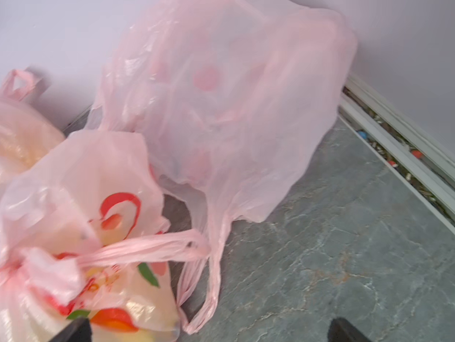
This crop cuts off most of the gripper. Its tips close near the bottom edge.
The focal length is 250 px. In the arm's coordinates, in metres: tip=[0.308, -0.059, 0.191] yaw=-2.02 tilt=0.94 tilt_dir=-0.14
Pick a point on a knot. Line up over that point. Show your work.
Knot: pixel (32, 273)
Where the gripper would land: (276, 320)
Gap right in the image: about -0.148 m
Gap up in the image: about 0.031 m
Image right, in the arm's axes = (cos(yaw), sin(yaw)) = (cos(-2.02), sin(-2.02)) = (-0.434, -0.901)
Image up, in the arm's axes = (-sin(yaw), cos(yaw)) = (0.901, -0.434)
Move = gap right * image right + gap up * image up = -0.148 * (-0.434, -0.901) + 0.031 * (0.901, -0.434) = (0.092, 0.120) m
Target = tip + move = (0.308, -0.059) + (0.092, 0.120) = (0.400, 0.061) m
Distance to move = sqrt(0.092^2 + 0.120^2) = 0.151 m
Already lined up (within 0.02 m)? 0.151 >= 0.02, so no
